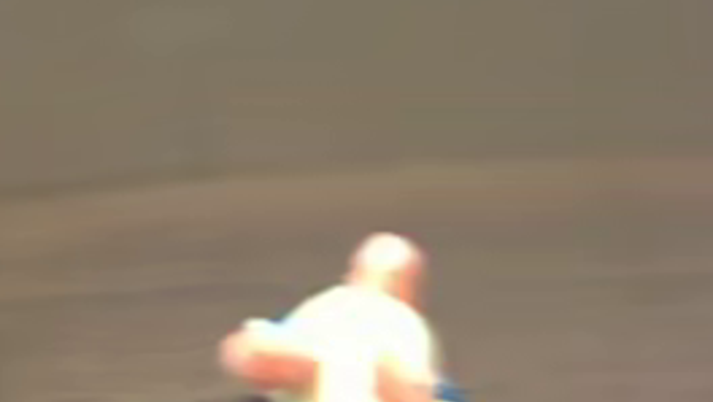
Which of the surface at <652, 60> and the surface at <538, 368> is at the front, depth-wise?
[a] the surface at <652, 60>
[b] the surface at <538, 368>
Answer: b
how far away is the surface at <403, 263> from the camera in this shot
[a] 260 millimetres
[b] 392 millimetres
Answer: b
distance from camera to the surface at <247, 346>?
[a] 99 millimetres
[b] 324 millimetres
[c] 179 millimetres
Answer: b
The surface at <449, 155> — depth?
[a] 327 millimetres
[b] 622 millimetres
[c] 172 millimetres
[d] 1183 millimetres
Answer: b
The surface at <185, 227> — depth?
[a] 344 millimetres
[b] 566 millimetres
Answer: b
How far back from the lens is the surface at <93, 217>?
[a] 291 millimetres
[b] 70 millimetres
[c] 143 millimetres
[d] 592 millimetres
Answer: d
